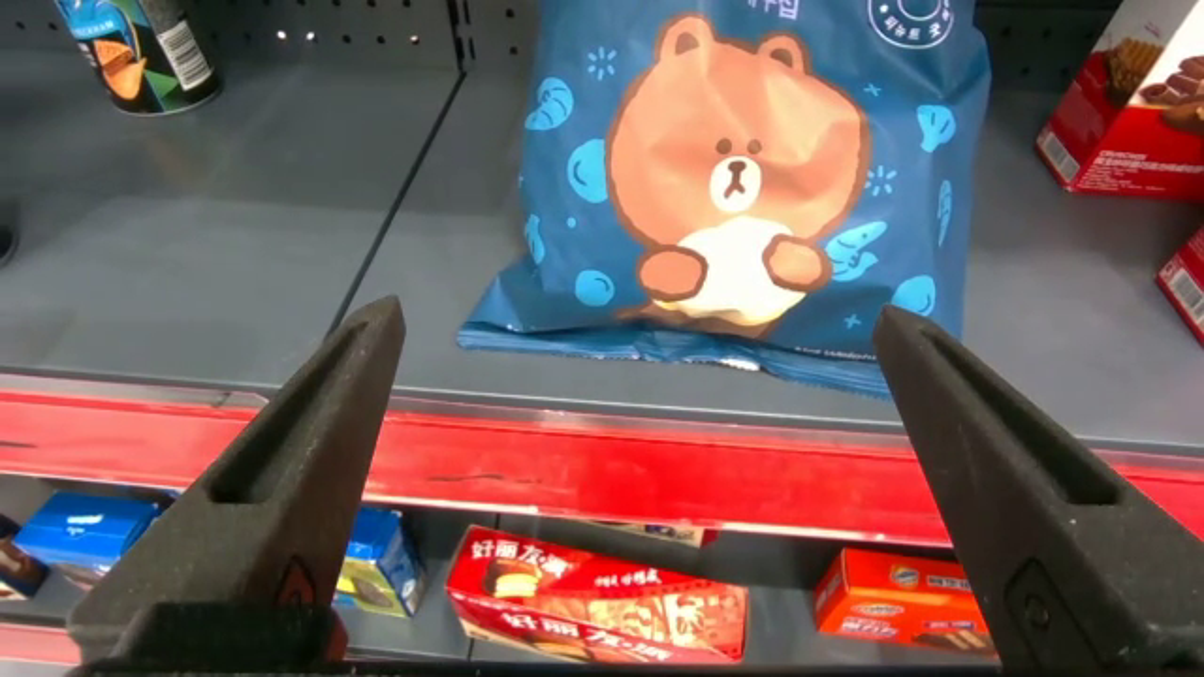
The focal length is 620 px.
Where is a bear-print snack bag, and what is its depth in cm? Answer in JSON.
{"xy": [749, 140], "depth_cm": 17.2}
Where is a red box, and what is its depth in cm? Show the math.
Location: (574, 604)
Opposite edges: (450, 576), (742, 644)
Apparent size = sqrt((742 - 450)^2 + (644 - 576)^2) = 300 px
Real size: about 21.7 cm
Distance = focal length * real size / apparent size = 620 * 21.7 / 300 = 44.8 cm
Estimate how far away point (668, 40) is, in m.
0.16
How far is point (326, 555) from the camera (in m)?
0.09
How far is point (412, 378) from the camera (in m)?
0.23
